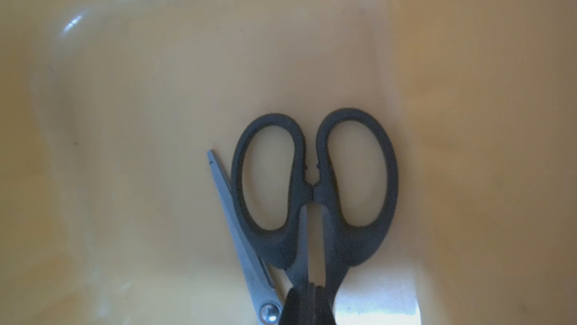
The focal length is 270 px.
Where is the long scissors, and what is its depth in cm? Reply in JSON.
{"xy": [350, 243], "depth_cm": 9.9}
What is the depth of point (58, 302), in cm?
10.7
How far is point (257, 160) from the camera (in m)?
0.103
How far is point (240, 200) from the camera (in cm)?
10.2
